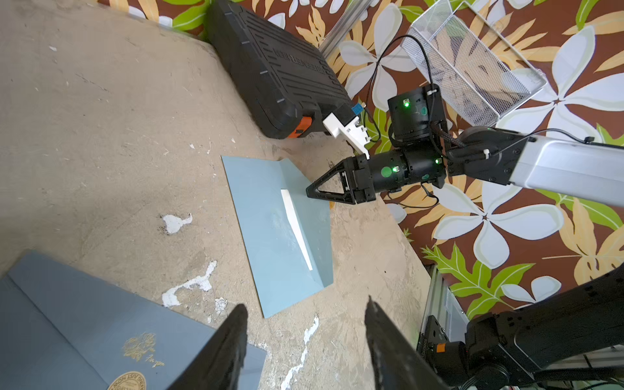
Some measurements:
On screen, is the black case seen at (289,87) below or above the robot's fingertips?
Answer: The black case seen at (289,87) appears above the robot's fingertips in the 2D image.
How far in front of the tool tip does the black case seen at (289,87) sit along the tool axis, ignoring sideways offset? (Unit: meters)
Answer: Around 0.395 m to go.
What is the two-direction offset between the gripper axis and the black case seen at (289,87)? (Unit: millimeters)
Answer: The sideways and vertical offset from the gripper's axis to the black case seen at (289,87) is 38 mm to the left and 66 mm up.
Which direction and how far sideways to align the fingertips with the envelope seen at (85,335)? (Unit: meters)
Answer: Close to 0.170 m to the left.
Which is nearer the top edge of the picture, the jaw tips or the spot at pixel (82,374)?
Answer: The jaw tips are closer to the top edge than the spot at pixel (82,374).
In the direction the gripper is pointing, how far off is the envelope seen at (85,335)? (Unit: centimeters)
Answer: 3.9 cm from the fingertips.
